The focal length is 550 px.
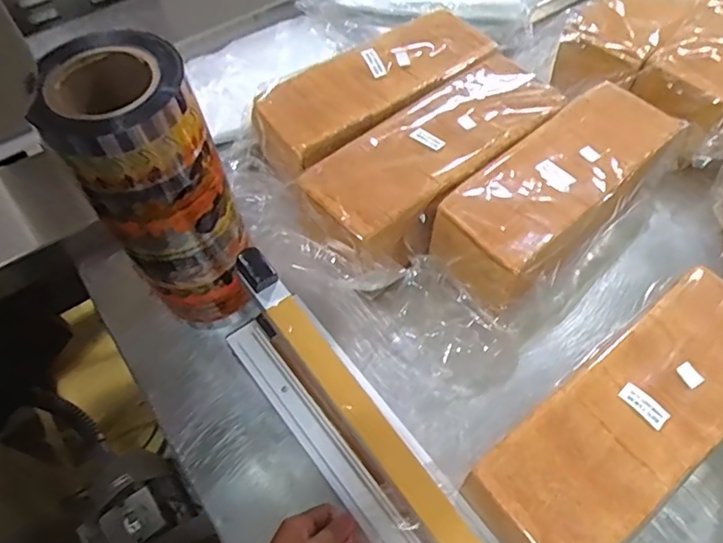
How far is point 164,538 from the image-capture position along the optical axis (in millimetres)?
925

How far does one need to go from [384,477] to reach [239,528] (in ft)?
0.588

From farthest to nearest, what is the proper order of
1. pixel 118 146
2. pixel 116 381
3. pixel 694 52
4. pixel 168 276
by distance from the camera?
pixel 116 381 → pixel 694 52 → pixel 168 276 → pixel 118 146

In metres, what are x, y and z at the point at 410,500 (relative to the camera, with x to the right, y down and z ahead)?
(0.049, 0.228, 0.539)

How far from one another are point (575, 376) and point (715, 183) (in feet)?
1.392

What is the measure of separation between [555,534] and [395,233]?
34.3cm

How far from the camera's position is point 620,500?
46.3 cm

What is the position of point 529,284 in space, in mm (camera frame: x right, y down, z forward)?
(192, 15, 620)

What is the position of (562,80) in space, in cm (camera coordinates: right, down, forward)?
(30.3, -28.7, 82.0)

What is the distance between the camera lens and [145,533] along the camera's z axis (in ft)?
3.015

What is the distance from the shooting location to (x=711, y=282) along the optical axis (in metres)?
0.560

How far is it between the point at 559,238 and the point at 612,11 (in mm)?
420

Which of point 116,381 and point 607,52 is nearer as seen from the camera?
point 607,52

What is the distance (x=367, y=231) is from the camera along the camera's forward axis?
2.022ft

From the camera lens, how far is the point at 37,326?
837 millimetres

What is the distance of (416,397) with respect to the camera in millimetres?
636

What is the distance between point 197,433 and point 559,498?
1.289 feet

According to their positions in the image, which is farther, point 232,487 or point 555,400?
point 232,487

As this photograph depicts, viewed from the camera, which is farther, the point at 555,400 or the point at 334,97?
the point at 334,97

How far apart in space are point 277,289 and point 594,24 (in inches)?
24.17

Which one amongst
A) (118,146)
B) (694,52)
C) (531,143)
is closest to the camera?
(118,146)

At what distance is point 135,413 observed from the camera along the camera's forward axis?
1.433 m

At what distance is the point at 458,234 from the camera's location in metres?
0.638
